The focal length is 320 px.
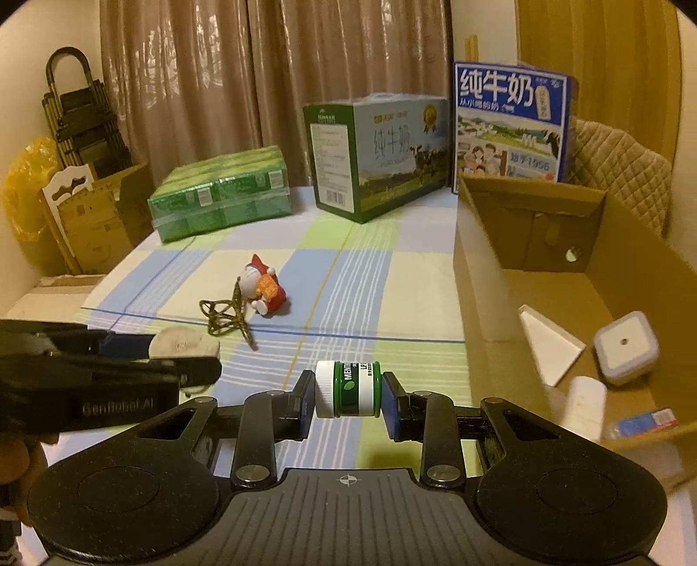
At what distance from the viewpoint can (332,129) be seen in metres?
0.469

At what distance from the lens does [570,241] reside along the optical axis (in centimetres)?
35.8

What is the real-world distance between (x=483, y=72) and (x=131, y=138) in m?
1.928

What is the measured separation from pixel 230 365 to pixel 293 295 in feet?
0.403

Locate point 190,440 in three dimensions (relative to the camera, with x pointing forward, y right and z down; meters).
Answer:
(0.064, -0.036, 0.032)

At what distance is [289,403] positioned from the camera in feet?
0.332

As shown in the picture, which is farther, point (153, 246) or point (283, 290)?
point (153, 246)

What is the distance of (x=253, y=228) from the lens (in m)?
0.557

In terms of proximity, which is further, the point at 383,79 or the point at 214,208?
the point at 383,79

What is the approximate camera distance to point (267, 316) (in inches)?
14.60

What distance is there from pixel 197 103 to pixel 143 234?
76.8cm

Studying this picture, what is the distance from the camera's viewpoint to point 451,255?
444 mm

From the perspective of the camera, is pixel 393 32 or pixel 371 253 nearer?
pixel 371 253

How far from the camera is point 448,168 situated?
64.4 centimetres

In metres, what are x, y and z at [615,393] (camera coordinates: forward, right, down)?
(0.227, 0.258, 0.090)

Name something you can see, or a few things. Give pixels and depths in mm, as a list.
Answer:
- open cardboard box (488, 270): 207 mm
- white cap (325, 389): 136 mm

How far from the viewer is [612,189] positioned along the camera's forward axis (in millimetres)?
509

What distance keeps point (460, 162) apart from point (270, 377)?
1.748 ft
